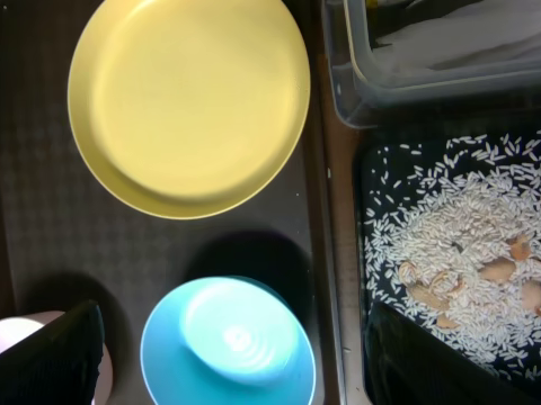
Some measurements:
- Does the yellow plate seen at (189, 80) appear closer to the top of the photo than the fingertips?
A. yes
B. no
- A
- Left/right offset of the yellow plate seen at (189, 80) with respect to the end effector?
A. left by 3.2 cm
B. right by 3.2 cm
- A
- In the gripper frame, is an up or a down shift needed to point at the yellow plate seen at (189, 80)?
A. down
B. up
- B
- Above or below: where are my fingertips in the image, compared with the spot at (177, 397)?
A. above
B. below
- A
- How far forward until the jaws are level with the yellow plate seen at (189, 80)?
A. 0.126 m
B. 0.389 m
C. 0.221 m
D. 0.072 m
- C
